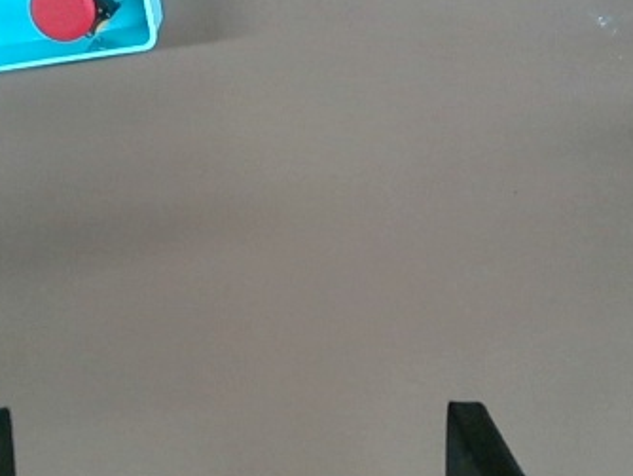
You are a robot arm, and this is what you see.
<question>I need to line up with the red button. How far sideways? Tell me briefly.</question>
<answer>4.7 inches to the left, roughly.</answer>
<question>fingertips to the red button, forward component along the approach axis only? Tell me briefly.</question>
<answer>Something like 10.9 inches.</answer>
